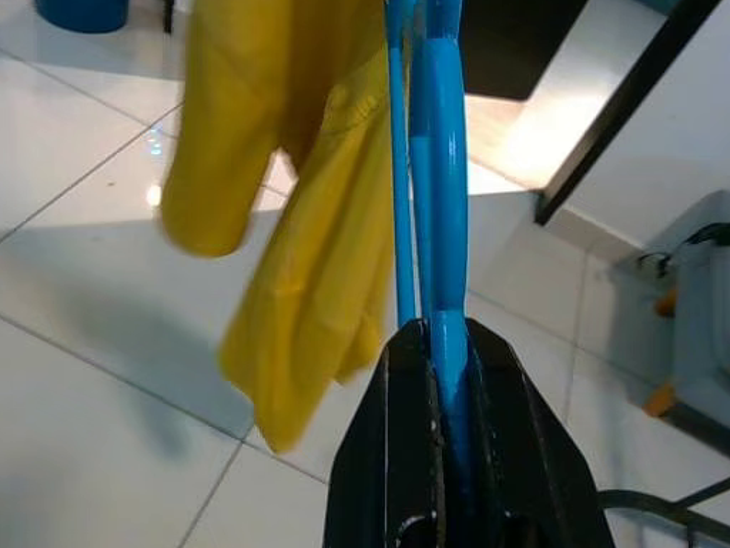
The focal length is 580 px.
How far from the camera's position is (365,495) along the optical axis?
0.069m

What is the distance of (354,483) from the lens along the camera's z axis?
72 millimetres

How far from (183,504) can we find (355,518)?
85.7cm

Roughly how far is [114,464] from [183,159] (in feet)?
2.062

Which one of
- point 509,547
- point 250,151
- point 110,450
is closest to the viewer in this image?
point 509,547

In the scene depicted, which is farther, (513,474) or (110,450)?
(110,450)

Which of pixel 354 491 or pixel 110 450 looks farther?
pixel 110 450

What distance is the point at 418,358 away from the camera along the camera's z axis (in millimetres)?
86

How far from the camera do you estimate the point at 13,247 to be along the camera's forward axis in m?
0.940

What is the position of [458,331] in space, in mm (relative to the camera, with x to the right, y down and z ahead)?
(14, 9, 86)

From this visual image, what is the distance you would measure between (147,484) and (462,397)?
33.87 inches

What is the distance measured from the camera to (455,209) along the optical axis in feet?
0.280

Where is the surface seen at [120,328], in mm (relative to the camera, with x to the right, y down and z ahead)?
(-387, 85, 928)

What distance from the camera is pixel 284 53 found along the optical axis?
0.985 feet

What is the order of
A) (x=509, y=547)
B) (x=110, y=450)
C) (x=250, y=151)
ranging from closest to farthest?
(x=509, y=547) < (x=250, y=151) < (x=110, y=450)

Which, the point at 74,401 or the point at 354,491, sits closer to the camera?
the point at 354,491

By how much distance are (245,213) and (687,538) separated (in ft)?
2.833

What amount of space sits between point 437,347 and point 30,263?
1.008 meters

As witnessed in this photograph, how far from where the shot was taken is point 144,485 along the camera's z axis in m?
0.828

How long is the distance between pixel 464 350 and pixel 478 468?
1.9 cm

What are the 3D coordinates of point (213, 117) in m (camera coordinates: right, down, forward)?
(-0.086, -0.089, 0.326)

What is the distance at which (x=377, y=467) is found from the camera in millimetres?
71

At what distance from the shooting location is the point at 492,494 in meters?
0.067
